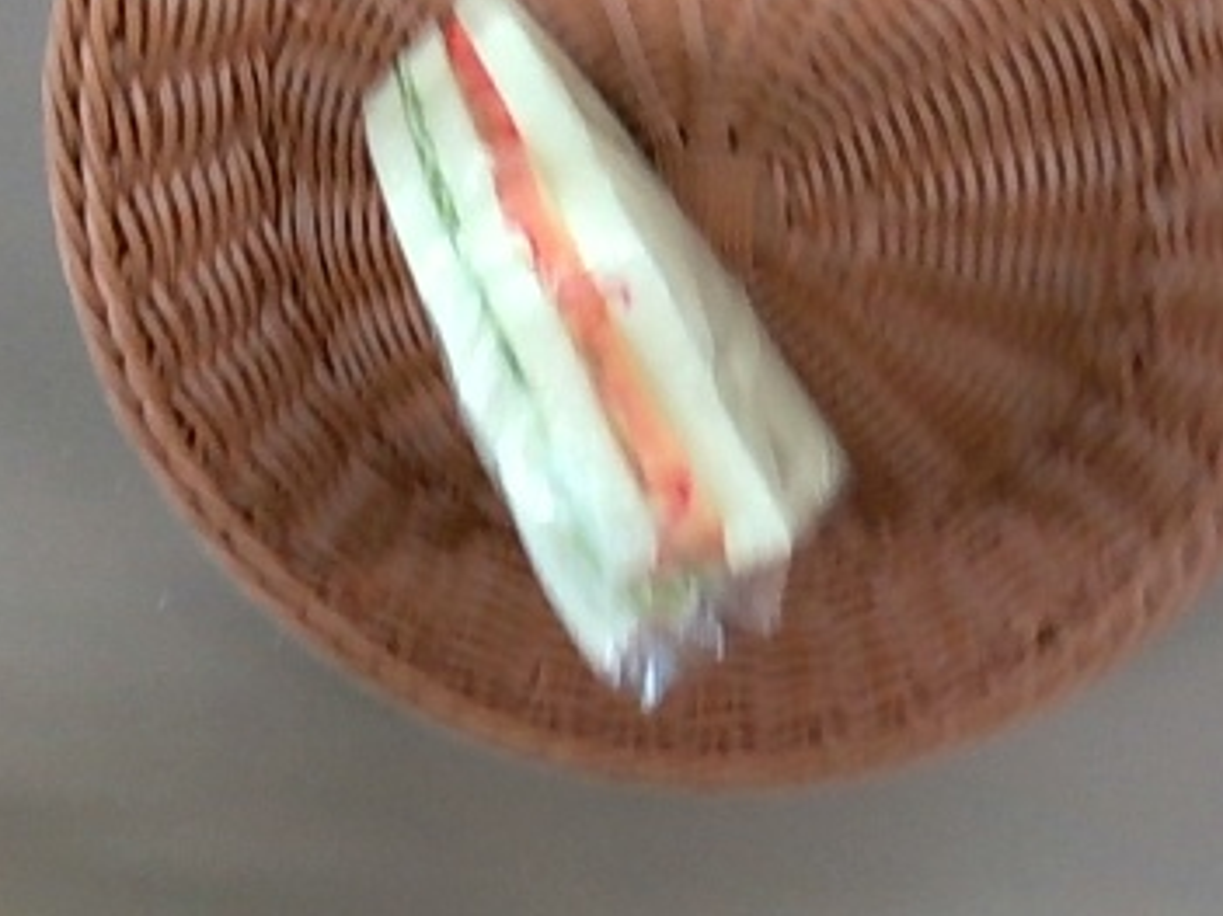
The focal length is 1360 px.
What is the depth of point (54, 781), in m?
0.440
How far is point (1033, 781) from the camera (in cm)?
42.3
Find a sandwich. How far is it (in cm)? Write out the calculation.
Position in the image: (653, 444)
Opposite edges: (460, 402), (704, 247)
Apparent size = √((704 - 460)² + (402 - 247)²) = 289 px
Real size ≈ 6.0 cm
Depth = focal length · real size / apparent size = 1360 · 6.0 / 289 = 28.2 cm
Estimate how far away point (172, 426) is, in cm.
32.4
